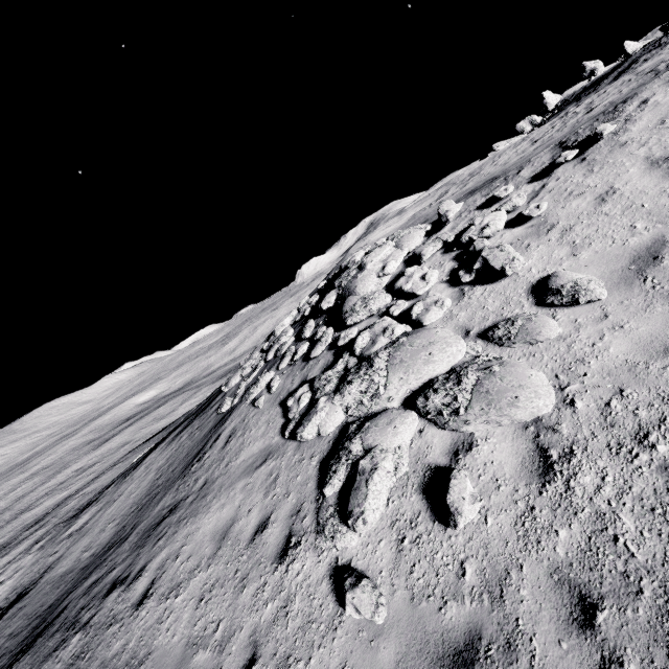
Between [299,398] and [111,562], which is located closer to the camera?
[299,398]

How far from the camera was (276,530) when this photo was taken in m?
5.98

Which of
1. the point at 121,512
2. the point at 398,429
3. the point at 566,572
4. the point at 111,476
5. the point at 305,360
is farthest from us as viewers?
the point at 111,476

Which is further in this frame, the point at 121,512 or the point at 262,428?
the point at 121,512

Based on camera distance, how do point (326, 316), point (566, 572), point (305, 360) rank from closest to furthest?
point (566, 572) → point (305, 360) → point (326, 316)

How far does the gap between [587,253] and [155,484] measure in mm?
16256

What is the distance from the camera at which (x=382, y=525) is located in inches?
185

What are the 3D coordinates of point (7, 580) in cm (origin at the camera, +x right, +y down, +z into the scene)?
(-1724, 1299, 1766)

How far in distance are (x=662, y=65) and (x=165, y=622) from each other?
30382 mm

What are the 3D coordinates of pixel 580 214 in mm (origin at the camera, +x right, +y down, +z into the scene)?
(4993, -2428, 6785)

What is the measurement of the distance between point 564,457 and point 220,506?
283 inches

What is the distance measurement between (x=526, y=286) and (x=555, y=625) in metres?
5.06

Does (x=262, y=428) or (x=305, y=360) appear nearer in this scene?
(x=262, y=428)

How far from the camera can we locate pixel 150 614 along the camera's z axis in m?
6.56

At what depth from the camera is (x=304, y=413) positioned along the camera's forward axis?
8086 mm

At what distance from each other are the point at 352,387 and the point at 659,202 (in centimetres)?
625

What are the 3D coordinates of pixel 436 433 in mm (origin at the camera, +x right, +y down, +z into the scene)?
(1583, 1534, 5195)

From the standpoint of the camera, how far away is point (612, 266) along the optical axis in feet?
17.5

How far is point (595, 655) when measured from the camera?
2619 millimetres

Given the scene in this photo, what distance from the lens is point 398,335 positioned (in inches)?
291

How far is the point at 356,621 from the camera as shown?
13.1 feet

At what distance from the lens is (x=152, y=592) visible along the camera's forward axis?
7051 mm

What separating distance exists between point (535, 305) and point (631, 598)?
164 inches
